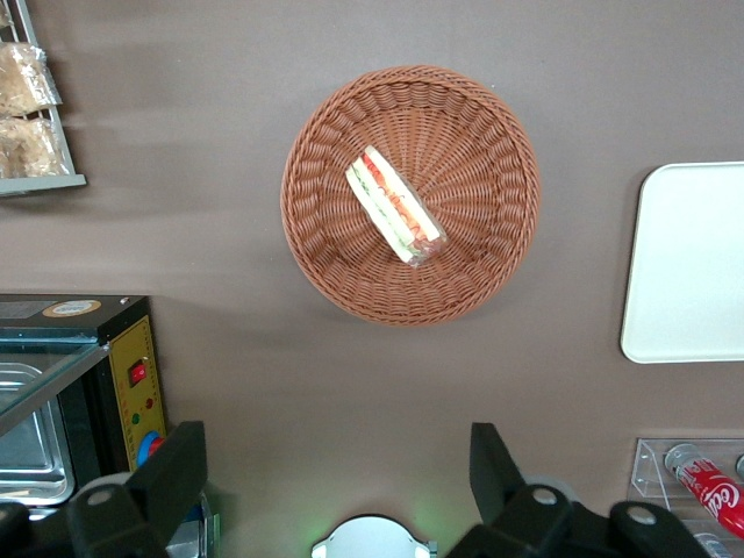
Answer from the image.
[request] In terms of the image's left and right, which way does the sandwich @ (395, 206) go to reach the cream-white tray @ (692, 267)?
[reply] right
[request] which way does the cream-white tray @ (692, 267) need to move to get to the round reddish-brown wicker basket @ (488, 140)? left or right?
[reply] left
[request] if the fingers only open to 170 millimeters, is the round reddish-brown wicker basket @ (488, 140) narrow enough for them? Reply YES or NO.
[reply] NO
